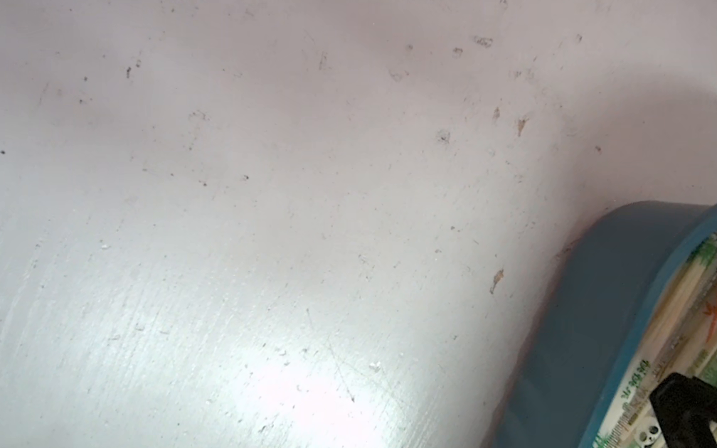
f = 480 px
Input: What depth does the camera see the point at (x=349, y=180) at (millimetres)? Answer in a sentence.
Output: Measured from the camera, the point at (x=349, y=180) is 184 mm away.
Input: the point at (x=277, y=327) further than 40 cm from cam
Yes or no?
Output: No.
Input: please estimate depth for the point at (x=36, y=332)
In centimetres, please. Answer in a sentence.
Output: Seen from the camera, the point at (x=36, y=332) lies at a depth of 17.8 cm.
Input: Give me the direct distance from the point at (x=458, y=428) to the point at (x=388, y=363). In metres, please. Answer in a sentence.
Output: The vector from the point at (x=458, y=428) to the point at (x=388, y=363) has a length of 0.048 m.
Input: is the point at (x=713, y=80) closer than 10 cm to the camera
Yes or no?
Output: No.
